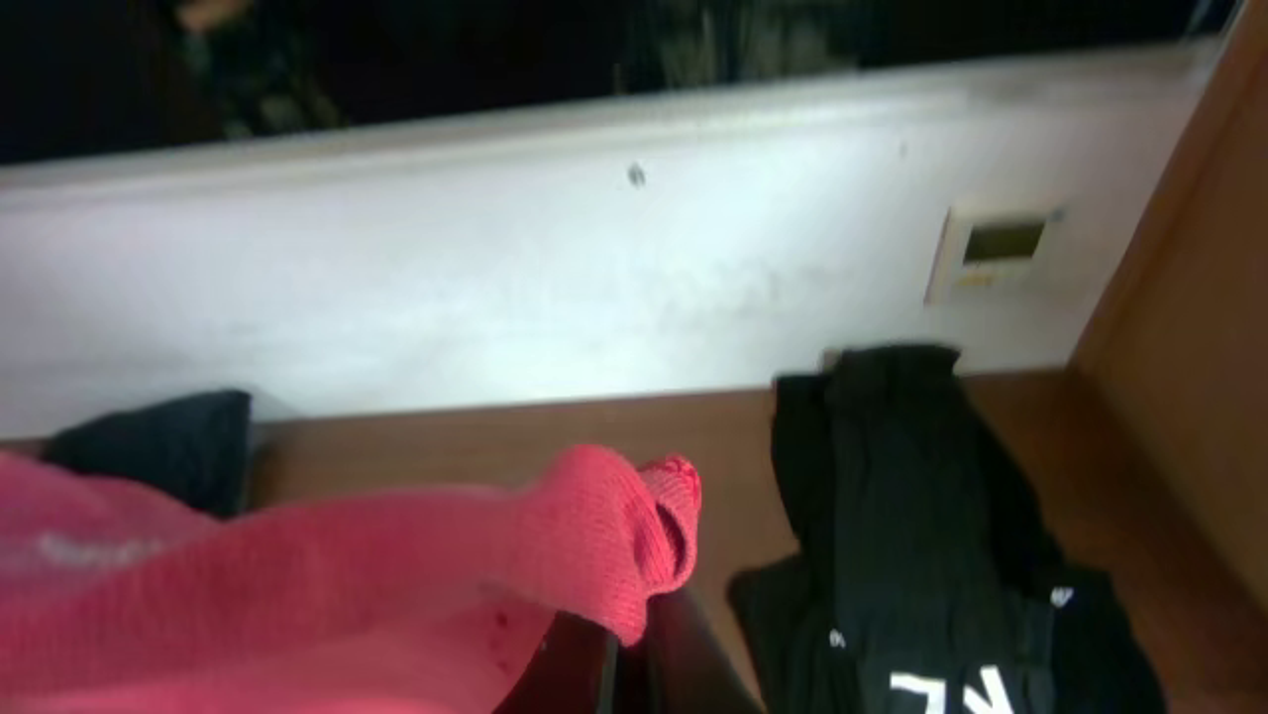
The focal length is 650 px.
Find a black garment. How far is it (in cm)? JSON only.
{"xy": [173, 445], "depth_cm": 80.1}
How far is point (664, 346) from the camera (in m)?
0.835
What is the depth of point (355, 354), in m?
0.844
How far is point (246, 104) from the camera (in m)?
0.669
